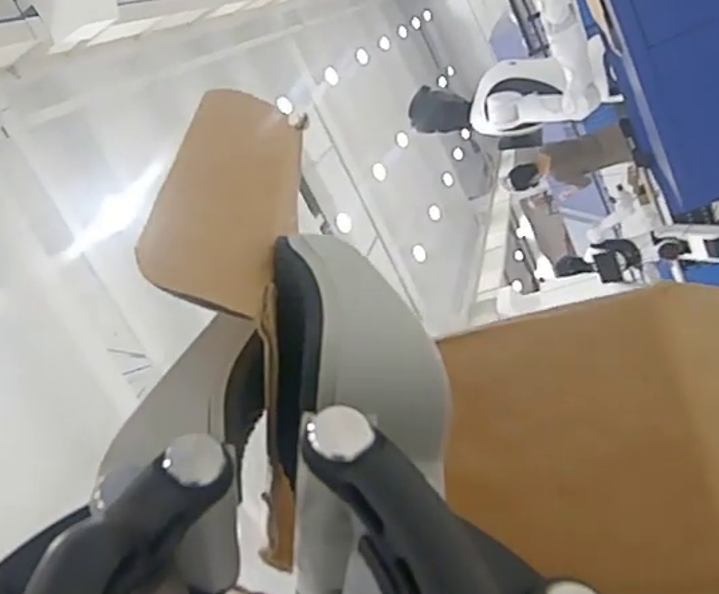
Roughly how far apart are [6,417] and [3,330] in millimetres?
589

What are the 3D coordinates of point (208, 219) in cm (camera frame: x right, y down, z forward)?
(-2.7, -1.5, 12.1)

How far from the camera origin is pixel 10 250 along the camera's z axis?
4267mm

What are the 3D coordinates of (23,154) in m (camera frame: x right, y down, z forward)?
(-2.475, -1.080, 4.571)

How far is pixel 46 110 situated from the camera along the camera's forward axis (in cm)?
478.9

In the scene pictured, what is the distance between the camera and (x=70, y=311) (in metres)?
4.454

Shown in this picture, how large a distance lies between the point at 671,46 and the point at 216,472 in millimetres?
1314

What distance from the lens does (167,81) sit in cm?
588.1

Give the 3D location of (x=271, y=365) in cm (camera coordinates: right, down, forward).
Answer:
(-1.3, 1.2, 11.0)

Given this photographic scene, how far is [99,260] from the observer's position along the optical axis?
4.778 meters

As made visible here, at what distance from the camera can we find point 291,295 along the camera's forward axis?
0.112m

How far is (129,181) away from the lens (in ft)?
17.151

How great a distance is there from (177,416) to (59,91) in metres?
5.666

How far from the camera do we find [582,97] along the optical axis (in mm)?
2028

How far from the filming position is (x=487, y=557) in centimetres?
8.4
